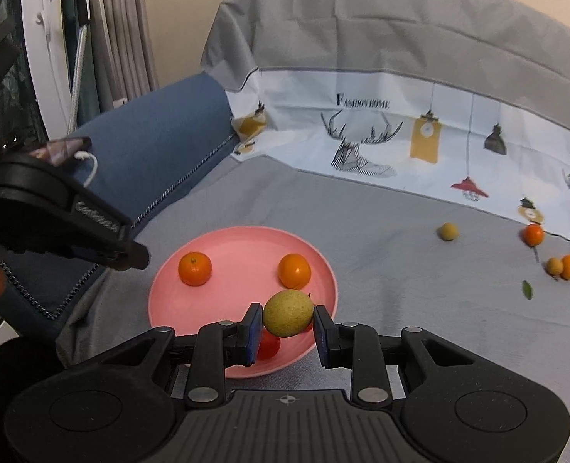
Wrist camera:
Give me the range from the camera to the surface at <208, 237>. It's about 356mm away.
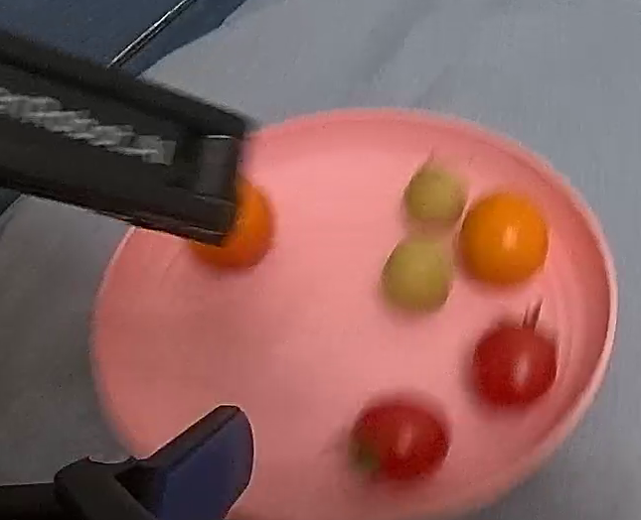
Give me the range from the camera to the surface at <172, 58>. It's about 401mm away.
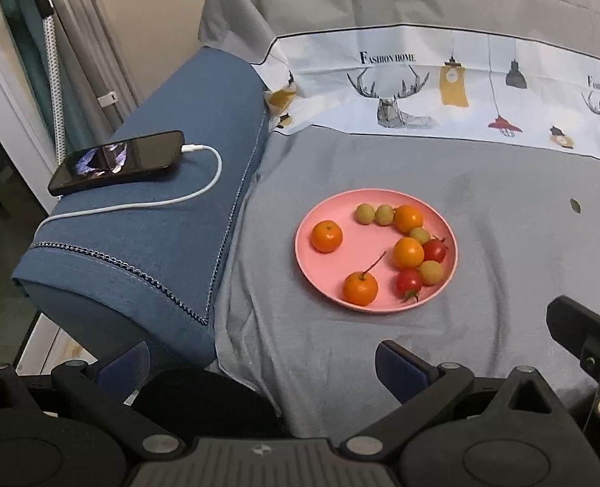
Give me the range from the camera to the surface at <108, 146>. It's about 365mm away.
